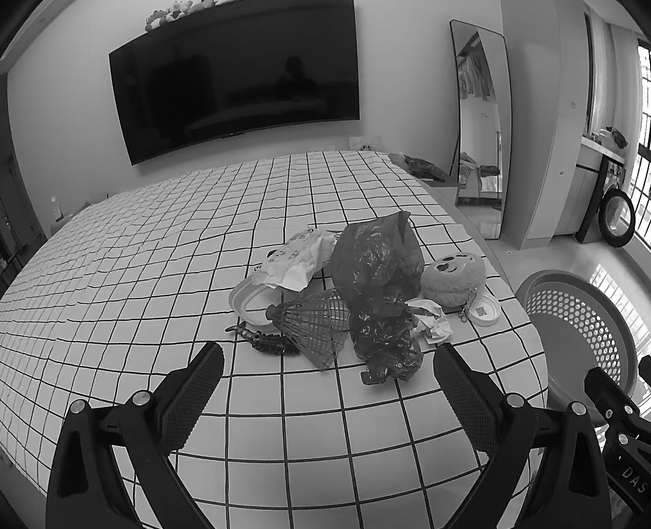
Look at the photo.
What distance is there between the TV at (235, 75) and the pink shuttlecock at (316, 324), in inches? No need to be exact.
56 inches
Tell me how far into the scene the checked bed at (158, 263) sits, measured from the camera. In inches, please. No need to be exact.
14 inches
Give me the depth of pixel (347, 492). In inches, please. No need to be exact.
5 inches
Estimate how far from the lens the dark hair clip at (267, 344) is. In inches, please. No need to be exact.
9 inches
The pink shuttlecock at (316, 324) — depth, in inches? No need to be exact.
8 inches
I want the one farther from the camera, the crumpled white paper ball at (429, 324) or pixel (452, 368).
the crumpled white paper ball at (429, 324)
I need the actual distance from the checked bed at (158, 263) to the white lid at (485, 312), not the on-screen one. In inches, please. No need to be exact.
18 inches
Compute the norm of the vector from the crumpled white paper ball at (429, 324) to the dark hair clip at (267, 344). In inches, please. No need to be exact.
6 inches
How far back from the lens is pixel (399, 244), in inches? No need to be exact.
9 inches
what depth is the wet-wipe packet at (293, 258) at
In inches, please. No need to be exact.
10 inches
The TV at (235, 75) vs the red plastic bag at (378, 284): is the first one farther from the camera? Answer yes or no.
yes
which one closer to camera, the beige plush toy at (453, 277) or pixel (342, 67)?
the beige plush toy at (453, 277)
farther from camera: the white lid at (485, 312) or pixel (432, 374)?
the white lid at (485, 312)
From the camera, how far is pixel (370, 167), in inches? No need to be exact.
23 inches
